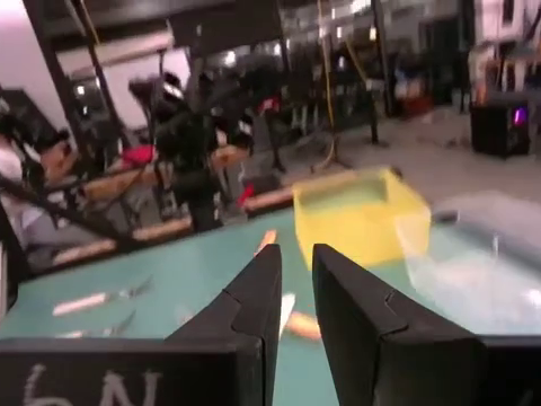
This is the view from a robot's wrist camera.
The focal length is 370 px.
Seen from the camera, point column 361, row 287 lies at a depth of 7.8 cm.
Point column 462, row 18 lies at a distance from point column 176, row 232 of about 371.4 cm.
Seen from the camera, point column 173, row 275 lies at a depth of 48.9 cm.
Seen from the camera, of point column 420, row 299 and point column 407, row 24 the further one is point column 407, row 24.
Point column 360, row 306 has a depth from the camera of 7.2 cm.
The direct distance between point column 360, row 306 and point column 420, row 299 works out to 33.0 cm.
Point column 462, row 18 appears at a camera distance of 329.5 cm.
